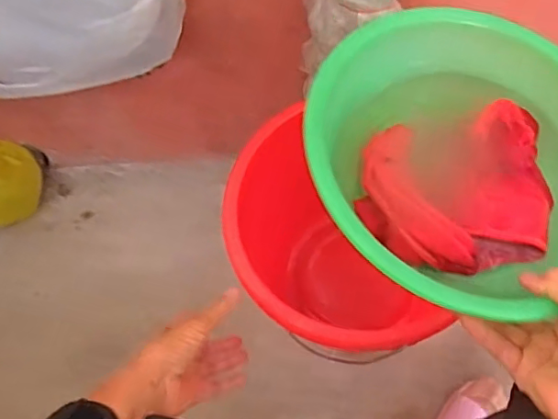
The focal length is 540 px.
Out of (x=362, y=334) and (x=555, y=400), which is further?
(x=362, y=334)

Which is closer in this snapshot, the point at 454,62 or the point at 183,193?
the point at 454,62

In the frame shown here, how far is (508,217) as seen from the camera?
0.44 m

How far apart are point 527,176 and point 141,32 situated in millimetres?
439

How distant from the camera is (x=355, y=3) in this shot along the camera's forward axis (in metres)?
0.57

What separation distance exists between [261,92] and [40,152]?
38.4cm

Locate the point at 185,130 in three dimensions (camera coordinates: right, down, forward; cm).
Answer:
(-14.7, -12.9, 90.3)

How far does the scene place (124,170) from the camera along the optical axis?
0.96 m

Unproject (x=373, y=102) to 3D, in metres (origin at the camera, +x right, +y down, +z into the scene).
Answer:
(0.089, -0.100, 0.490)

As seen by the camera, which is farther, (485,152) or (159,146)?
(159,146)

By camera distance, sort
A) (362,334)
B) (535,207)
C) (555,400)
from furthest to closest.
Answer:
(362,334), (535,207), (555,400)

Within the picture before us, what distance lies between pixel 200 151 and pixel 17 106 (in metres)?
0.27

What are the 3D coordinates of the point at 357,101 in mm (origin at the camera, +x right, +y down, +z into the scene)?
(70, -96, 466)

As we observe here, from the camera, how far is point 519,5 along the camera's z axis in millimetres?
657

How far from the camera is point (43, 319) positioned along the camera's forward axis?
0.81 meters

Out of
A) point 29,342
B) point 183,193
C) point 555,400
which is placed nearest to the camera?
point 555,400

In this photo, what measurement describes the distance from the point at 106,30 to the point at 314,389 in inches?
21.06

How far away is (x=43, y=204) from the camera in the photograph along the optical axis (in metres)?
0.94

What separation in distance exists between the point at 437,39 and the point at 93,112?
1.959 ft

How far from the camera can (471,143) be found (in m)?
0.47

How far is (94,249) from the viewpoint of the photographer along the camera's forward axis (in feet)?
2.90

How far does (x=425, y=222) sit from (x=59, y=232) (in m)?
0.69

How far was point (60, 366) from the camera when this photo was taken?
0.78m
